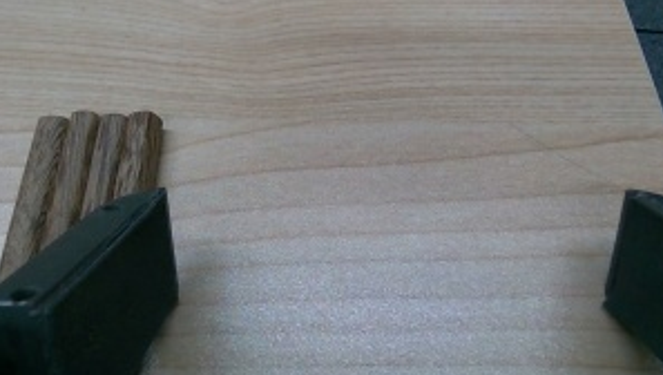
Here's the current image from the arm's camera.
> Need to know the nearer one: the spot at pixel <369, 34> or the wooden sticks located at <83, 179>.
wooden sticks located at <83, 179>
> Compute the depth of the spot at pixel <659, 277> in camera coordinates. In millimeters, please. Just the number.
75
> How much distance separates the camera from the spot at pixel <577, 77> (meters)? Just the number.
0.123
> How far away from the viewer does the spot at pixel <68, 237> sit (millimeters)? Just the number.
70
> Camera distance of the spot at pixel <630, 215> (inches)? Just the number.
3.2
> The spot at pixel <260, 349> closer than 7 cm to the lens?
No.
